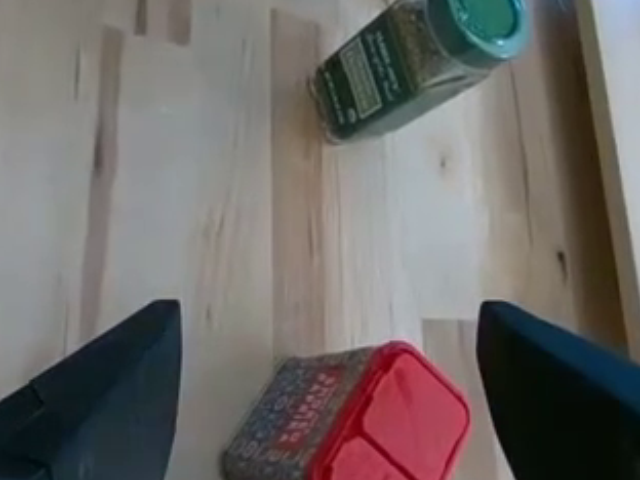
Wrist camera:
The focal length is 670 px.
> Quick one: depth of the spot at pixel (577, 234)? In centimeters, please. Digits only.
43.6
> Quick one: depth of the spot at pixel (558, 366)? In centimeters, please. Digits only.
8.3
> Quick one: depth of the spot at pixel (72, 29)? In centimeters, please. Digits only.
29.0
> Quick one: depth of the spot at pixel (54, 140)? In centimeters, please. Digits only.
27.6
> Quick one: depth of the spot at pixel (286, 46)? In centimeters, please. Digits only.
35.0
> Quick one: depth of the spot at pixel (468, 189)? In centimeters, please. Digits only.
39.6
